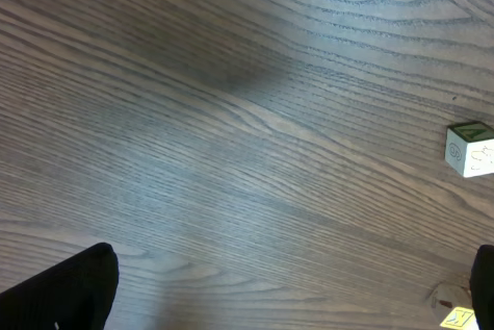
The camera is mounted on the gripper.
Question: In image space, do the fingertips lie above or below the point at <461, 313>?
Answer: above

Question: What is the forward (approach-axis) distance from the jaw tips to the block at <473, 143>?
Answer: 150 millimeters

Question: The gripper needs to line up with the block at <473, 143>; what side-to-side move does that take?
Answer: 134 millimeters right

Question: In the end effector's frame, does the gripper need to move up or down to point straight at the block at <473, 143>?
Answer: down

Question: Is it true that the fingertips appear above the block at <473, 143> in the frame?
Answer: no

